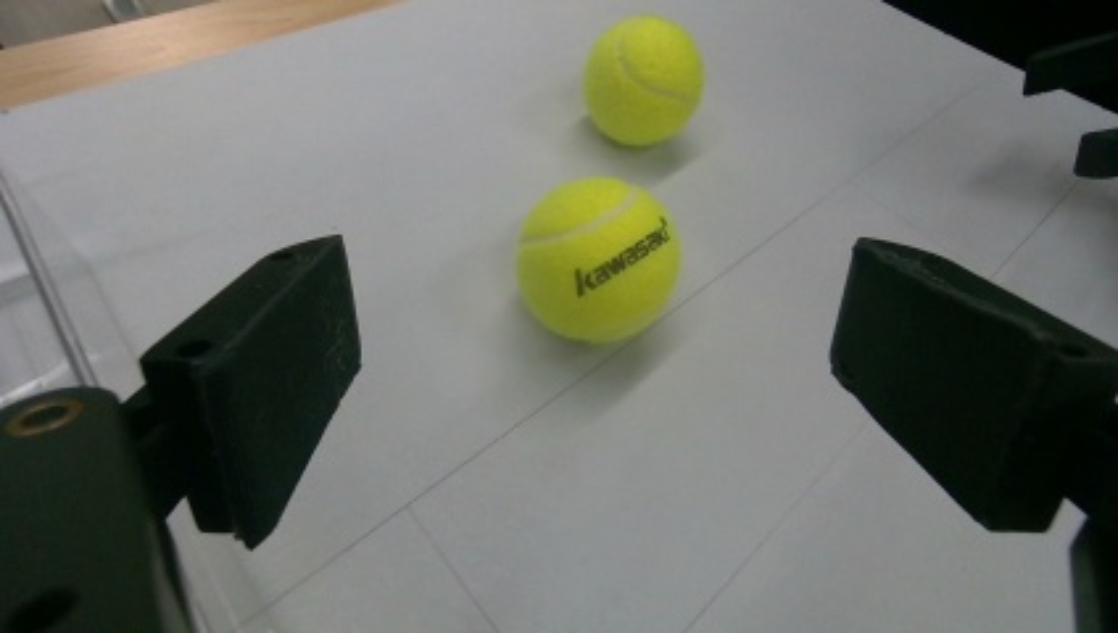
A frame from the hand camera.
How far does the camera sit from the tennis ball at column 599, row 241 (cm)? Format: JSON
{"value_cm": 20.5}
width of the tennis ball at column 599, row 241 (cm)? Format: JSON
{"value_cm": 6.1}
